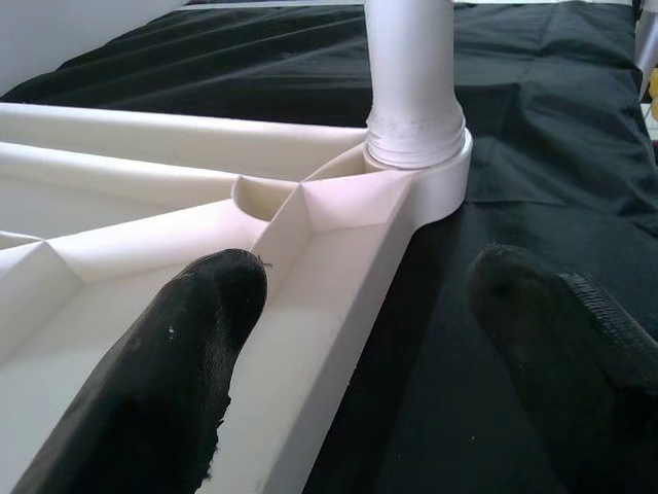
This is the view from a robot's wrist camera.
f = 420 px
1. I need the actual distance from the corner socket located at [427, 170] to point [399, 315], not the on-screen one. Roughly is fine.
81 mm.
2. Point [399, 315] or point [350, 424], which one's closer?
Point [350, 424].
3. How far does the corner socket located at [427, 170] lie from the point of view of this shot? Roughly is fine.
228 mm.
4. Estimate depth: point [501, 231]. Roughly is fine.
240 mm.
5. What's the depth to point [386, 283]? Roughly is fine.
221 mm.
